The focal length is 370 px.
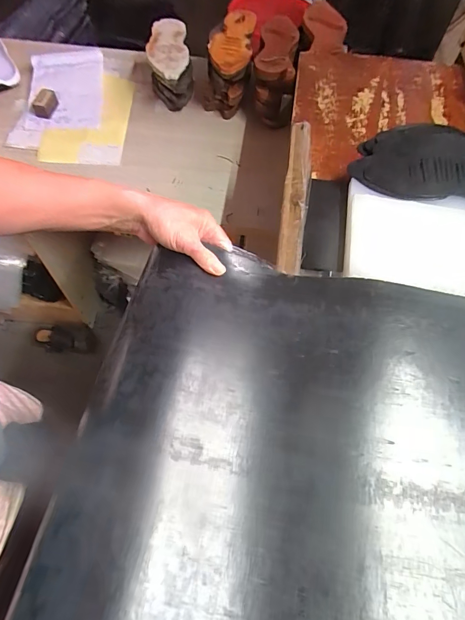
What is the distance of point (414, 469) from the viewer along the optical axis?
36.5 centimetres

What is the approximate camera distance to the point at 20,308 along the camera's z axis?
4.362 feet

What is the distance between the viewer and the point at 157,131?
0.98m

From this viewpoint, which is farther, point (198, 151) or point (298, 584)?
point (198, 151)

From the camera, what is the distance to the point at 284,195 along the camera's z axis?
0.59 m

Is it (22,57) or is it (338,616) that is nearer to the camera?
(338,616)

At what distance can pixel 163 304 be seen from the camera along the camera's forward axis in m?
0.42

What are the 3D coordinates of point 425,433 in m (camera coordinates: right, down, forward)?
(0.199, 0.128, 0.381)

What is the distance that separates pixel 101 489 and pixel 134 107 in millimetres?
993

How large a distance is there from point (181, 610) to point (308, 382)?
0.23m

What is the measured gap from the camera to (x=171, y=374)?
385mm

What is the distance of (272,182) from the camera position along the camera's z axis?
0.89m

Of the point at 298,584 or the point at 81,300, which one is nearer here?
the point at 298,584

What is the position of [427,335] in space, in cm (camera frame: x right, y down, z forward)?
(23.1, 3.0, 43.6)

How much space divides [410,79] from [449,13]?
77.7 cm

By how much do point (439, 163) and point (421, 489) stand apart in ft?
1.60

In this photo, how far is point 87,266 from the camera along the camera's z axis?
135.6cm

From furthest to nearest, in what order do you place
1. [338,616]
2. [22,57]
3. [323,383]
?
[22,57]
[323,383]
[338,616]

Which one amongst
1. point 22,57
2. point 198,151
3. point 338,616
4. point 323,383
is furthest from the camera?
point 22,57

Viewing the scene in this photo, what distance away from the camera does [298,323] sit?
0.45 meters

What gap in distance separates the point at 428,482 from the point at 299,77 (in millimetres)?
783

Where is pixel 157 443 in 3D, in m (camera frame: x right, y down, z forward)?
(-0.072, 0.128, 0.354)

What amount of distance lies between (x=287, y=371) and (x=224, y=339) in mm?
81
